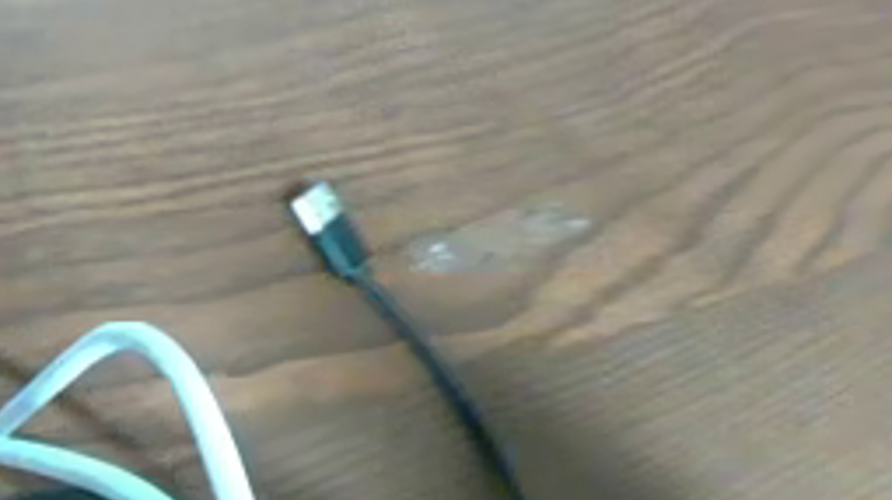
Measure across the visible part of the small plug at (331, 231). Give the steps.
Real size ~ 3.4 cm
Endpoints: (304, 186), (356, 273)
Size in the image = sqrt((356 - 304)**2 + (273 - 186)**2) = 101 px
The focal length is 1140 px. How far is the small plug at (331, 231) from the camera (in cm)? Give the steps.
Distance from the camera = focal length * real size / size in the image = 1140 * 3.4 / 101 = 38.4 cm
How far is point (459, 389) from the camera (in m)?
0.389
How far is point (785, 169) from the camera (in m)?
0.506
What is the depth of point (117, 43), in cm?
37.6
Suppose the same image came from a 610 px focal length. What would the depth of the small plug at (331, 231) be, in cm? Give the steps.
Distance from the camera = focal length * real size / size in the image = 610 * 3.4 / 101 = 20.5 cm
